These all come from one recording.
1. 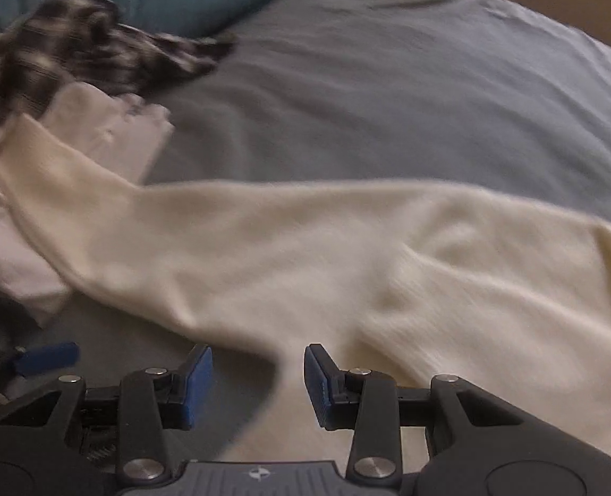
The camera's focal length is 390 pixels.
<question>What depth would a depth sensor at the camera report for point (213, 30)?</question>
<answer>59.4cm</answer>
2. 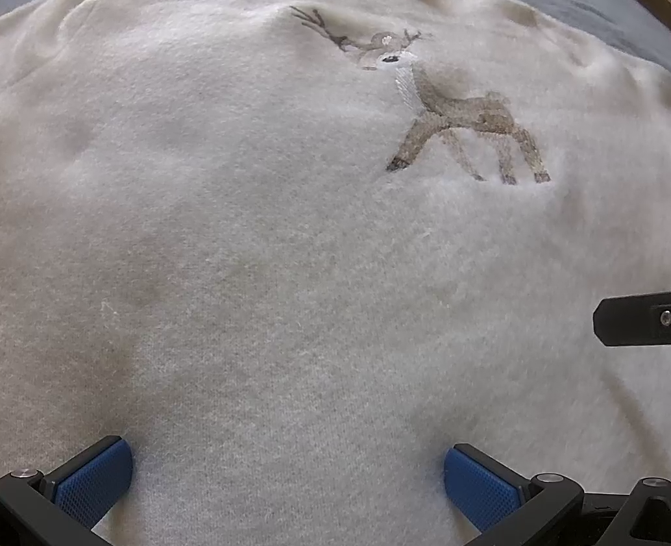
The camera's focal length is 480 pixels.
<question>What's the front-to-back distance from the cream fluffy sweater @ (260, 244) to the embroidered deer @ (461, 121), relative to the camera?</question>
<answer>7.8cm</answer>
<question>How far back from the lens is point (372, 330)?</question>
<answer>17.4cm</answer>
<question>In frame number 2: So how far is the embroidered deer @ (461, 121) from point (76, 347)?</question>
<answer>22.8cm</answer>
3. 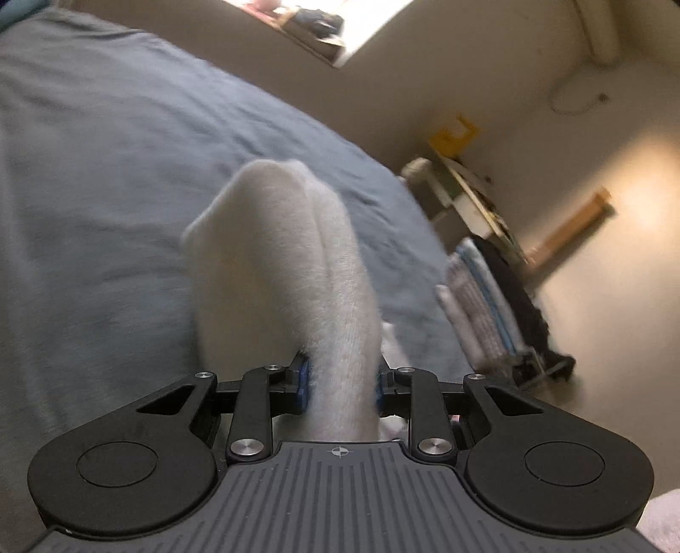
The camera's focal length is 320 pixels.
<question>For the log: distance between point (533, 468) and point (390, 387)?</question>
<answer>6.1cm</answer>
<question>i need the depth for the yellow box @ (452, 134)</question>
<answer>169.2cm</answer>
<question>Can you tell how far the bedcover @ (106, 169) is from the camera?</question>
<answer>29.6cm</answer>
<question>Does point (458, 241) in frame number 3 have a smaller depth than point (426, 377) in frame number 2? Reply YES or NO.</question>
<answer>NO</answer>
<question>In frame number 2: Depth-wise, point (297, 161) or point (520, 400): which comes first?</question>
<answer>Point (520, 400)</answer>
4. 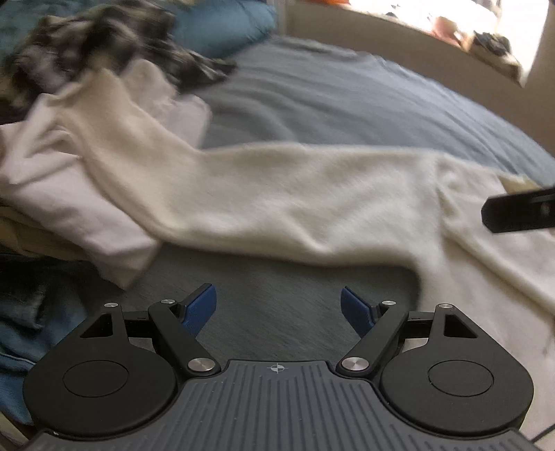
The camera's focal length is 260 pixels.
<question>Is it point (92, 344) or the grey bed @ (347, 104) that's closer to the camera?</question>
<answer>Point (92, 344)</answer>
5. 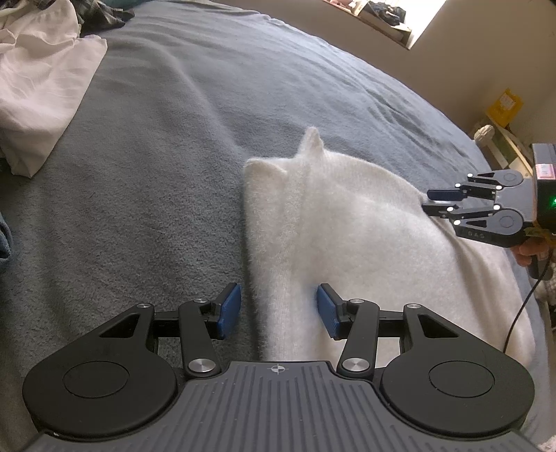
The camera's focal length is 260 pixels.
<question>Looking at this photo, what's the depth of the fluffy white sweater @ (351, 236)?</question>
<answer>20.3cm</answer>
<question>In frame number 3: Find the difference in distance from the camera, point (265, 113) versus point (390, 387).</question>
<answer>61.7cm</answer>
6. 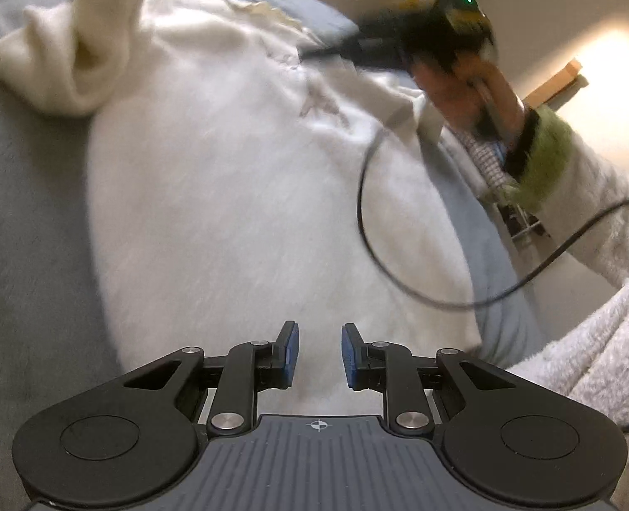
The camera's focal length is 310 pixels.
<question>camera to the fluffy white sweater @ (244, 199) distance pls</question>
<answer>22.1cm</answer>
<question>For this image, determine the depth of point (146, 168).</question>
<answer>17.6cm</answer>
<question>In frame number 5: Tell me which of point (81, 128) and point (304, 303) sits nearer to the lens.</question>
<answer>Point (304, 303)</answer>
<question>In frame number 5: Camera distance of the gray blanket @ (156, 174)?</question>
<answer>19.5cm</answer>
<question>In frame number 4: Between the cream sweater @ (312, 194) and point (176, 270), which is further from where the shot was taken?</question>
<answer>The cream sweater @ (312, 194)</answer>
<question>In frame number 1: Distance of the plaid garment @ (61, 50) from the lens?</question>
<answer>34.4cm</answer>
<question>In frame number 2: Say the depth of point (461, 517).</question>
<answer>14.0cm</answer>
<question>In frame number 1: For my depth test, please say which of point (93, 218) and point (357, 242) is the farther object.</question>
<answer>Point (93, 218)</answer>
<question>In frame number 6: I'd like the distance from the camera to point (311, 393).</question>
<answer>18.6cm</answer>
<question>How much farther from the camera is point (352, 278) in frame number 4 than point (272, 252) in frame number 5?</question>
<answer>4.8cm</answer>
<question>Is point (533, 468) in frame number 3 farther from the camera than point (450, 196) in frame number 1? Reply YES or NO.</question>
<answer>NO</answer>
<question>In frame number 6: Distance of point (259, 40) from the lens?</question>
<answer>34.7cm</answer>
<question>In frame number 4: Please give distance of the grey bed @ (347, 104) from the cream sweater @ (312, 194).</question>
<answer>25.9cm</answer>
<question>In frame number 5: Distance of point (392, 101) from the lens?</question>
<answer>58.5cm</answer>
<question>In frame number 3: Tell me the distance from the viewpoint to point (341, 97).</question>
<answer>152.7cm</answer>
